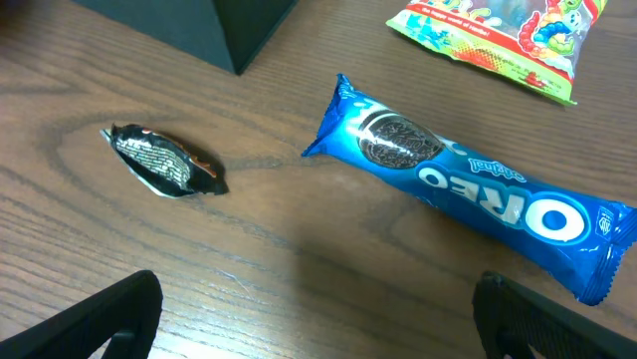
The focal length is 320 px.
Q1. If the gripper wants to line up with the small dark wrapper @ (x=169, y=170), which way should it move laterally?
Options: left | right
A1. left

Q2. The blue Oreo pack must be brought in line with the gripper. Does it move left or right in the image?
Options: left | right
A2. left

